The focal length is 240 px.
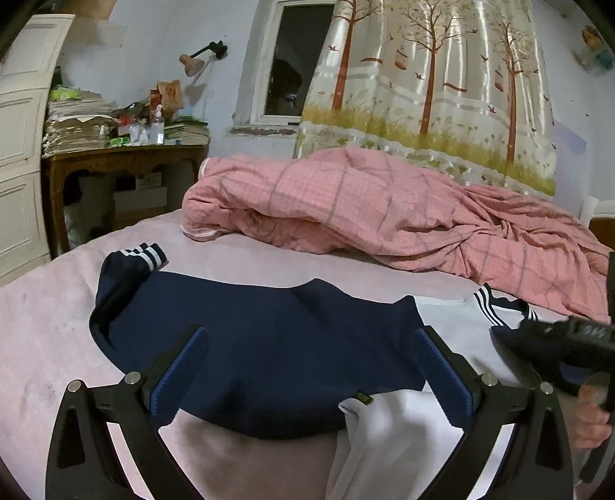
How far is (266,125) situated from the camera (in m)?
1.170

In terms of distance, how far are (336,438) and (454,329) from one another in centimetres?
24.9

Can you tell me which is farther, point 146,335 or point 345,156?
point 345,156

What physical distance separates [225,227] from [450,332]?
48.4cm

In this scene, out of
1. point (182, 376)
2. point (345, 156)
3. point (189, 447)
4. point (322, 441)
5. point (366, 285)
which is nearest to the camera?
point (182, 376)

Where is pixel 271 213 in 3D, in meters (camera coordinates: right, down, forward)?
(-0.068, -0.070, 0.455)

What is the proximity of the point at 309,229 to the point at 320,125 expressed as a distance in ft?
2.344

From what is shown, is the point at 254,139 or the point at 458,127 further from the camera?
the point at 254,139

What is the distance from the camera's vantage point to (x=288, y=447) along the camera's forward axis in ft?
0.454

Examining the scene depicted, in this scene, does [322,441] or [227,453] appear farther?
[322,441]

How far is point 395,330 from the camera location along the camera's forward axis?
28.5 centimetres

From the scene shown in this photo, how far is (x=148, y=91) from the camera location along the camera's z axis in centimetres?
106.5

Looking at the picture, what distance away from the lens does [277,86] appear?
123.9cm

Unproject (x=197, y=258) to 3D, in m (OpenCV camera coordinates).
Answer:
(-0.200, 0.015, 0.410)

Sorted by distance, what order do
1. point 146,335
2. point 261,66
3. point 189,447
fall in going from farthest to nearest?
point 261,66 > point 146,335 > point 189,447

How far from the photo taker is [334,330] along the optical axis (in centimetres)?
27.2

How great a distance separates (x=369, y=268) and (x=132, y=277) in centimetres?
41.8

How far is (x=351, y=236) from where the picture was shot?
45.2 cm

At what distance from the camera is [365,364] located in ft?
0.730

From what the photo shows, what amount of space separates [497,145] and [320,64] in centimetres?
88.7

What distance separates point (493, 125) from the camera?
2.411ft

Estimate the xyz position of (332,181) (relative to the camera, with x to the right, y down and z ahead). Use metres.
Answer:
(0.049, -0.132, 0.454)

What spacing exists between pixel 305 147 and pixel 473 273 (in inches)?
33.48
